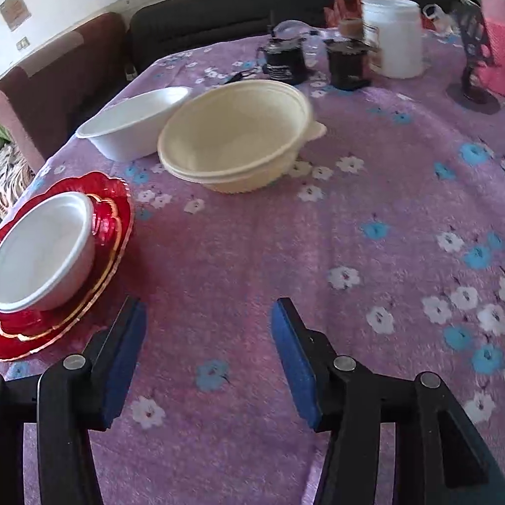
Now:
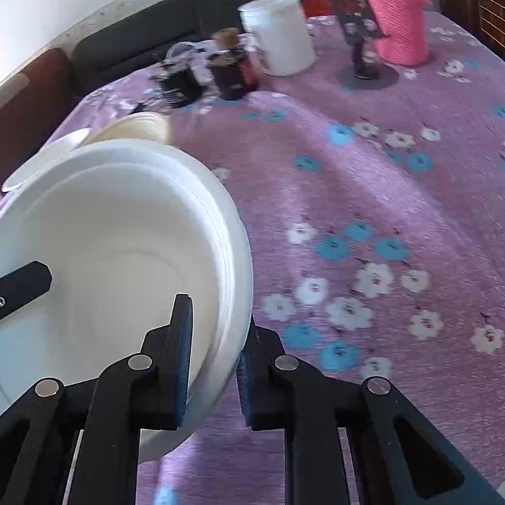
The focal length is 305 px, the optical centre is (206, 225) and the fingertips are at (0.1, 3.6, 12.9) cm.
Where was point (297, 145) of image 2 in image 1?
[430, 152]
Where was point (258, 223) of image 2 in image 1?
[406, 222]
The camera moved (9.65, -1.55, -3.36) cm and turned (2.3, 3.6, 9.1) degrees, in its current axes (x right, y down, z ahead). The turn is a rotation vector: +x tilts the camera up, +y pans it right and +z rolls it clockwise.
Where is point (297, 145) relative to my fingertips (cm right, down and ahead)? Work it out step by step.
In image 1: (430, 152)
Lens distortion: too large to triangulate
Estimated depth ~ 27.3 cm
Right of the camera ~ 8.5 cm
Down from the camera ~ -7.5 cm
From the fingertips = (right, down, depth) - fingertips = (8.5, -7.5, 27.3) - (0.1, 3.6, 12.9) = (8.4, -11.1, 14.4) cm
Between the fingers? no
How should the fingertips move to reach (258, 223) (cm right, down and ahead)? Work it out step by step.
In image 1: (406, 222)
Lens distortion: too large to triangulate
Estimated depth ~ 23.7 cm
Right of the camera = (x - centre x) * depth / focal length = (258 - 206) * 23.7 / 305 = 4.0 cm
Down from the camera = (y - centre y) * depth / focal length = (223 - 225) * 23.7 / 305 = -0.2 cm
From the fingertips = (right, down, depth) - fingertips = (4.0, -0.2, 23.7) - (0.1, 3.6, 12.9) = (3.9, -3.8, 10.8) cm
Between the fingers? no
